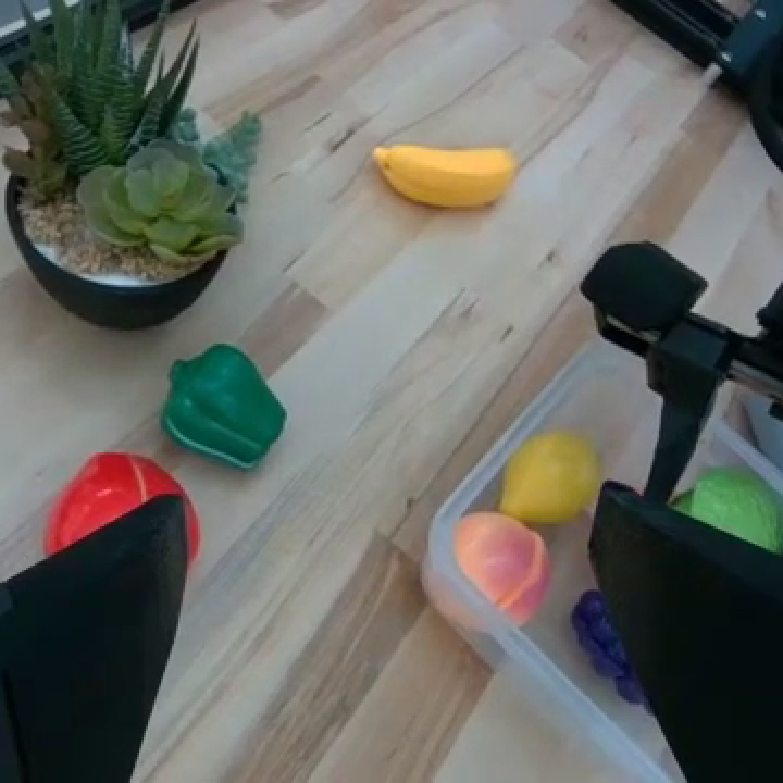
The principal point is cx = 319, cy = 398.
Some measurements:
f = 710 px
Query: xyz of the dark green pepper relative to the camera, in cm, axes x right, y up, z backward.
Result: [-4.3, -0.6, -31.0]
